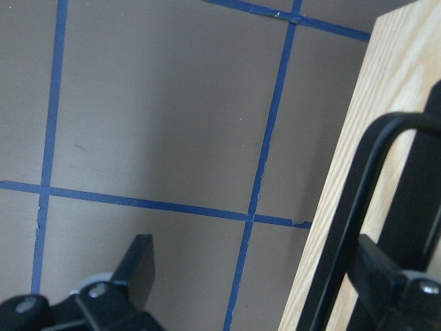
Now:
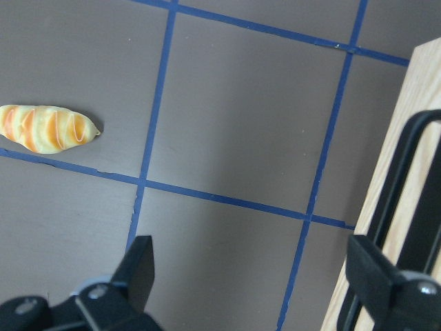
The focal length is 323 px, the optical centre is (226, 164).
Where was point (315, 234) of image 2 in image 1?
[259, 236]
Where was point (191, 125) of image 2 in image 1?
[102, 116]
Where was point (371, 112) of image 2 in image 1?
[318, 94]
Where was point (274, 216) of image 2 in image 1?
[212, 219]
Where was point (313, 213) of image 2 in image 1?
[256, 213]
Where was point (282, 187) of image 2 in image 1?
[220, 186]
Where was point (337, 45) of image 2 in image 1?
[277, 14]
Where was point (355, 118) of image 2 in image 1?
[301, 101]
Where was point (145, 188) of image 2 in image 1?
[50, 197]
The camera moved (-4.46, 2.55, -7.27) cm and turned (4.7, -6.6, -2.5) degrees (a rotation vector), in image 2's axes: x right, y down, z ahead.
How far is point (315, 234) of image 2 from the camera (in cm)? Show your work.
In image 1: (259, 236)
Lens distortion: small
Without the rotation = (259, 236) rotated by (-4.7, 6.6, 2.5) degrees = (294, 268)
Shift in y = 268 - 234 = 34 px
Pixels from centre = 268 - 164 = 104 px
Depth = (focal length * move down - pixels from centre * move ahead) / shift = (323 * 2.55 - 104 * (-7.27)) / 34 = (823.65 - (-756.08)) / 34 = 1579.73 / 34 = 46.5 cm
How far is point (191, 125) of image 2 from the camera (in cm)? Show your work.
In image 1: (102, 116)
Lens distortion: small
Without the rotation = (102, 116) rotated by (-4.7, 6.6, 2.5) degrees = (145, 140)
Shift in x = 145 - 191 = -46 px
Pixels from centre = 145 - 226 = -81 px
Depth = (focal length * move right - pixels from centre * move ahead) / shift = (323 * (-4.46) - (-81) * (-7.27)) / (-46) = (-1440.58 - 588.87) / (-46) = -2029.45 / (-46) = 44.1 cm
